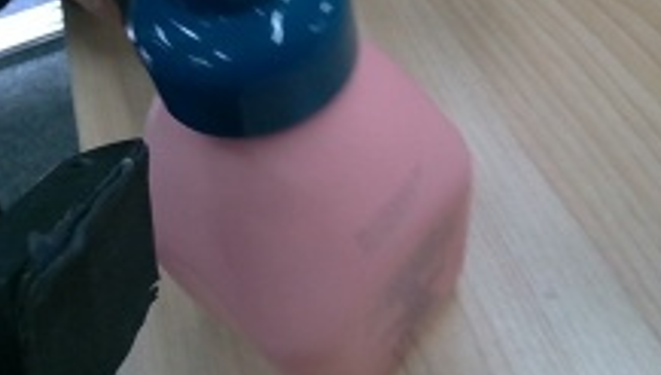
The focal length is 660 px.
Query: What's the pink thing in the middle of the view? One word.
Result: Bottle
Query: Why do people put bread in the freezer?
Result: Freezing slows staling and mold, so the bread keeps much longer.
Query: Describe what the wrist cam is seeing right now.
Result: A pink bottle with a shiny dark blue cap is close to the camera on a light wood-grain surface. A dark, rough-edged gripper finger comes in from the left. The image is a bit blurry, and there's a grey area at the far left edge.
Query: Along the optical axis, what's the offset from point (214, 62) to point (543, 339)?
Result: By about 10.0 centimeters.
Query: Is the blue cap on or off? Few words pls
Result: On, covering the top
